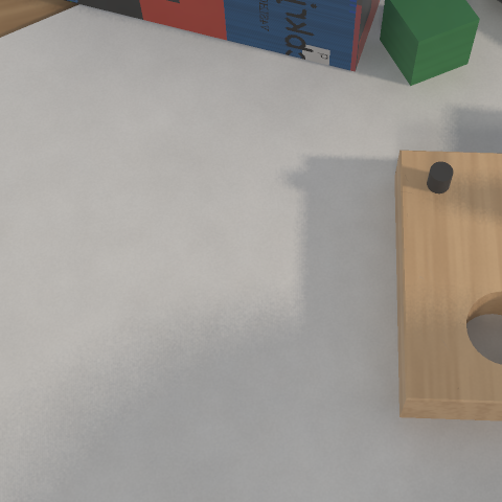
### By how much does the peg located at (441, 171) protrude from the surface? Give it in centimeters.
0.7

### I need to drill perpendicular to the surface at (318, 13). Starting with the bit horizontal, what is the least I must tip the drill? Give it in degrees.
0

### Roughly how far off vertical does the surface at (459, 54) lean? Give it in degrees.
0

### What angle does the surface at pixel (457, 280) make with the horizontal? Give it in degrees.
0

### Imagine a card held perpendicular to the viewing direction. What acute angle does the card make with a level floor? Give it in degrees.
28

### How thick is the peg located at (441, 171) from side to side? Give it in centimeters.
0.7

